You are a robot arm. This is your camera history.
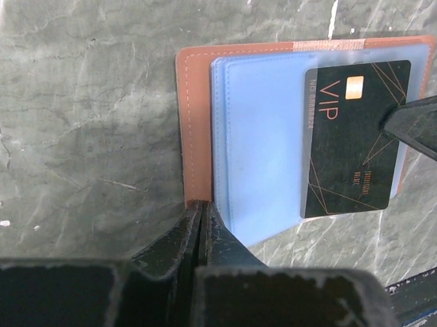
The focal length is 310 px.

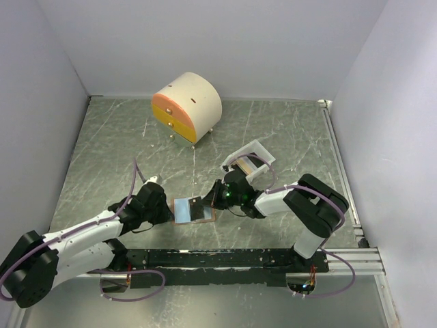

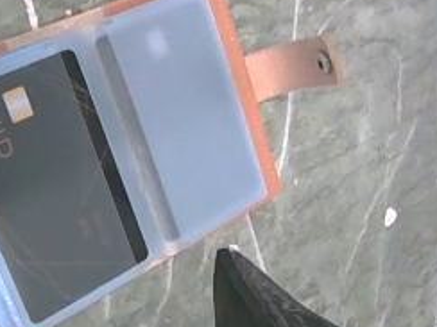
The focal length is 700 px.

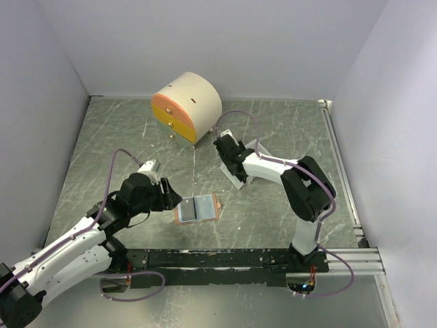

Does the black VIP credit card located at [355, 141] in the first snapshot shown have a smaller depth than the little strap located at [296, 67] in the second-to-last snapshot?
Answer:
yes
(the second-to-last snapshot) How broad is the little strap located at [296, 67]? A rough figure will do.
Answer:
0.02 m
